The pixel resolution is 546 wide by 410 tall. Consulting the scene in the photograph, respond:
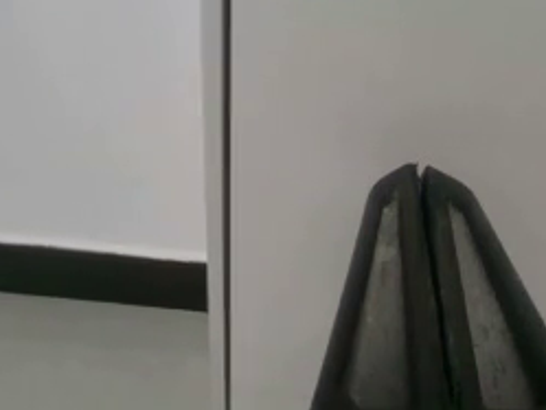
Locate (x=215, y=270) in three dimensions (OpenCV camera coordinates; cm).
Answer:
(-2.7, 3.3, 36.5)

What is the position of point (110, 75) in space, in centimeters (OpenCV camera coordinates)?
(-12.8, -10.4, 60.6)

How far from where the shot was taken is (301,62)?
0.289 meters

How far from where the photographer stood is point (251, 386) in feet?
1.399

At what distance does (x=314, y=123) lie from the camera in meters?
0.307

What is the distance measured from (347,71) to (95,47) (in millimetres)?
352

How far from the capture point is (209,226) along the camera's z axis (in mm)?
347

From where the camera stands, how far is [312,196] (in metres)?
0.331

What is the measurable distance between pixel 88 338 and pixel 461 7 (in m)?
0.561

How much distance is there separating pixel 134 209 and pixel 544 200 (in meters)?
0.447

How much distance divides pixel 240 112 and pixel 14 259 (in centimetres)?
49.9

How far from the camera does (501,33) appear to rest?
0.274 m

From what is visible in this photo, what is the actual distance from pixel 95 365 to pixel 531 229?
49.0cm

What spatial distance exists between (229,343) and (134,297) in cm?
36.3

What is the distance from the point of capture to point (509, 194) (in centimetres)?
32.3

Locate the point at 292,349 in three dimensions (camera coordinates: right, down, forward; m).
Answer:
(0.012, 0.080, 0.401)

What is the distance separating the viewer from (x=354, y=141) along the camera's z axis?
0.311m

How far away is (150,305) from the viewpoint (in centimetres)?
75.4

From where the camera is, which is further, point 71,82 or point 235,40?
point 71,82

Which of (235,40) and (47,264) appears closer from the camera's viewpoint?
(235,40)
